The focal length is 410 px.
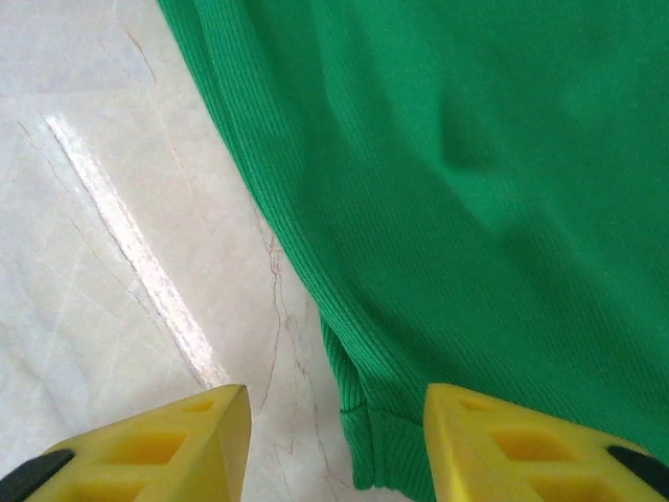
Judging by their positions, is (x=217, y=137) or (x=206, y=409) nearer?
(x=206, y=409)

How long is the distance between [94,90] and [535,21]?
5.46 inches

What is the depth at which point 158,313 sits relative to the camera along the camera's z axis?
0.130 m

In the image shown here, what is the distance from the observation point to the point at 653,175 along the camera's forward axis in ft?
0.402

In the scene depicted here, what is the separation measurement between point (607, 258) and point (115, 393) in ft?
0.520

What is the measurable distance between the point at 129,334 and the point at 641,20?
18.3cm

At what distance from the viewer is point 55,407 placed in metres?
0.132

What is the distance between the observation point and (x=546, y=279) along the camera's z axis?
12.3 centimetres

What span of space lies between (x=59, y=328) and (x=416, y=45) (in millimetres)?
143

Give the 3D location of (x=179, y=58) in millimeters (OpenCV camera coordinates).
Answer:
(-47, -61, 128)

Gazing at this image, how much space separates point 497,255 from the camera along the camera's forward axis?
124 millimetres

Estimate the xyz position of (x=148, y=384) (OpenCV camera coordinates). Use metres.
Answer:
(-0.058, 0.042, 0.131)

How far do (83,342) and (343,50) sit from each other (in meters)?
0.123

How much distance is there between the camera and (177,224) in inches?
5.10

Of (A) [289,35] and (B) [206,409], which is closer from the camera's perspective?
(B) [206,409]

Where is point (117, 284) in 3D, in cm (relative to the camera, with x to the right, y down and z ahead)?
(-6.8, 1.0, 13.0)

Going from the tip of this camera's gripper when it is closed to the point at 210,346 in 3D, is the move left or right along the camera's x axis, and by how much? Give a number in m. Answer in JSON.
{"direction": "left", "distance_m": 0.039}

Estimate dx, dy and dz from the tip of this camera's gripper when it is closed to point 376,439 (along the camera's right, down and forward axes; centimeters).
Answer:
(1.3, 2.1, 2.9)

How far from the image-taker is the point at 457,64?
123mm

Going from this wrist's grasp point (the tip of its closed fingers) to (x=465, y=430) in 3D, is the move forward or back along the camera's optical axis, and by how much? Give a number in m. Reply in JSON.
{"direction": "back", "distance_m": 0.023}

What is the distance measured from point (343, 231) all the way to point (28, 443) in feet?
0.404

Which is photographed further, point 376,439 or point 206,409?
point 376,439

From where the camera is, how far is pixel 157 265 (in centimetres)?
13.0

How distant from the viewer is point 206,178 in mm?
129

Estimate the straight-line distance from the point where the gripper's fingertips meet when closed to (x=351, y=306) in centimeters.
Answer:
3.1
